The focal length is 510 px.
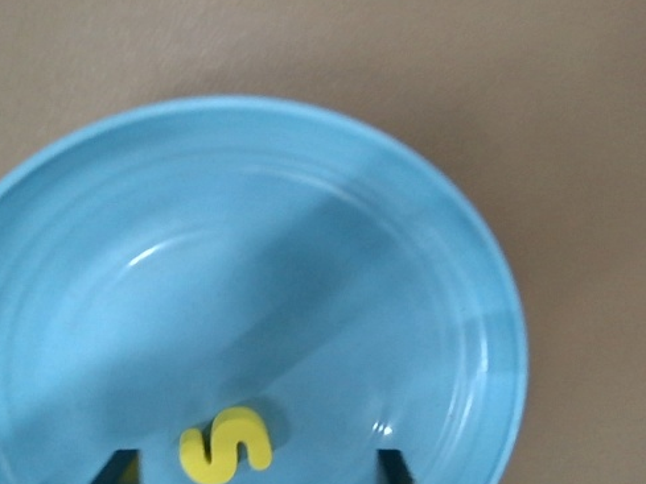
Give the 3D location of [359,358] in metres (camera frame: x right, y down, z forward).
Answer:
(0.013, 0.042, 0.182)

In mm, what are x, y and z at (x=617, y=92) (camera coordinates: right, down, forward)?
(106, -53, 194)

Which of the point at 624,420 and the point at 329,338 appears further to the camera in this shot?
the point at 624,420

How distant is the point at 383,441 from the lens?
0.620 ft

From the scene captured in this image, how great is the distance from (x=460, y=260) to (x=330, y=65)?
77 millimetres

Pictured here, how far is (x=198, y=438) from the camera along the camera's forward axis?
0.17 meters

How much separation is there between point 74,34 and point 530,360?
0.656 ft

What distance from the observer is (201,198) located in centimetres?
16.1

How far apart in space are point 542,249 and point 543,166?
0.03 m

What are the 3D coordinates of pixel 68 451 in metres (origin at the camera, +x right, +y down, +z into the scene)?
(-0.088, 0.073, 0.167)

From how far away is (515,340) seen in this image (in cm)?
17.5

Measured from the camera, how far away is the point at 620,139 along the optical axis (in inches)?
7.79

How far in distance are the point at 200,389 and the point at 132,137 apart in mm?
87

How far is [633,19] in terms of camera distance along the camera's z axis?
0.19 m

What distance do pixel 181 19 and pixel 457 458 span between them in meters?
0.18

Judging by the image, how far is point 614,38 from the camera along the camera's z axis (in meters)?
0.19

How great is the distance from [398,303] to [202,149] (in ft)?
0.27

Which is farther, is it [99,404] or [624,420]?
[624,420]

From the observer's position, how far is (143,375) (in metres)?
0.17

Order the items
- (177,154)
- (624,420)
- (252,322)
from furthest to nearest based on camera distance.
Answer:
1. (624,420)
2. (252,322)
3. (177,154)

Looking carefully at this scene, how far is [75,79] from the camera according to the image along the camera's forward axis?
0.505ft

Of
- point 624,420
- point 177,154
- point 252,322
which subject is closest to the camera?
point 177,154

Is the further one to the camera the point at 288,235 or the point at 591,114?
the point at 591,114
